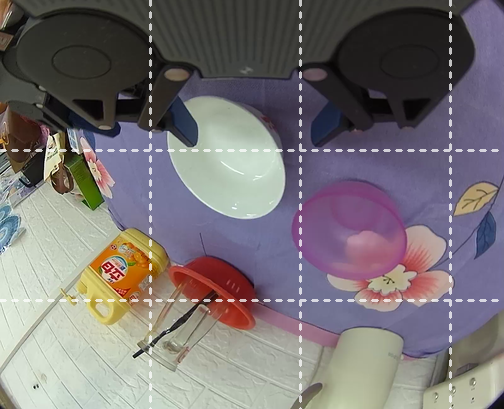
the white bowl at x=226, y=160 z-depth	23.3 cm
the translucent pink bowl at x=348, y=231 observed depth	22.3 cm
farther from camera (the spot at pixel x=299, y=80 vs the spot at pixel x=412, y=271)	the spot at pixel x=412, y=271
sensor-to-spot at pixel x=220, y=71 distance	5.8 cm
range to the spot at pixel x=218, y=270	37.2 cm
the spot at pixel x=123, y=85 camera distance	6.0 cm
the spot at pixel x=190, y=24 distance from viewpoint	4.1 cm
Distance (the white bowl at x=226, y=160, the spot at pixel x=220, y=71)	17.5 cm
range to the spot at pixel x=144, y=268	47.5 cm
